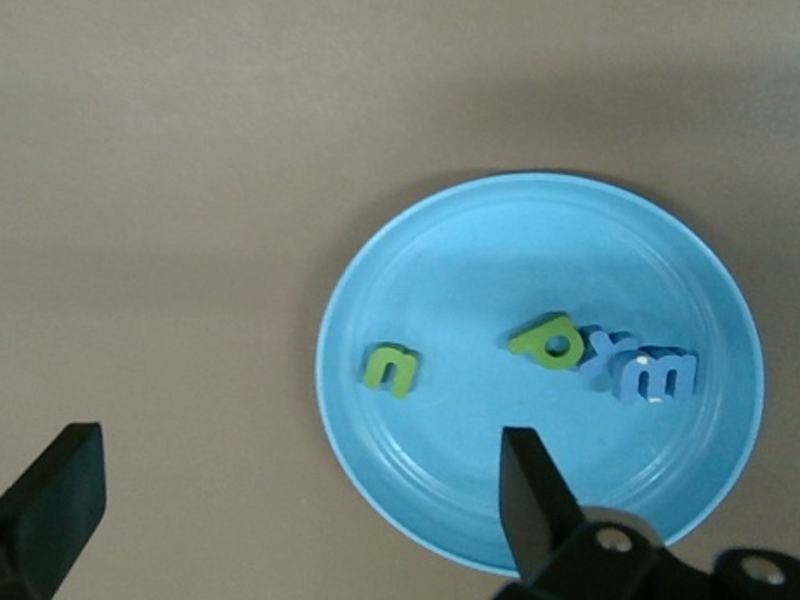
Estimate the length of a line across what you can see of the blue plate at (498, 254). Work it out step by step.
Actual span ≈ 19.9 cm
Opposite edges: (321, 413), (753, 323)
Apparent span = √((753 − 321)² + (413 − 323)²) = 441 px
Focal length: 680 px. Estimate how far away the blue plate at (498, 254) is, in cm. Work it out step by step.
Distance from the camera = focal length × actual span ÷ apparent span = 680 × 19.9 ÷ 441 = 30.7 cm
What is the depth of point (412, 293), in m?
0.333
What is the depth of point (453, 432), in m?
0.344
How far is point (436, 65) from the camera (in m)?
0.316
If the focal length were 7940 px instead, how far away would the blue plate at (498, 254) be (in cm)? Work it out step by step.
Distance from the camera = focal length × actual span ÷ apparent span = 7940 × 19.9 ÷ 441 = 358.3 cm
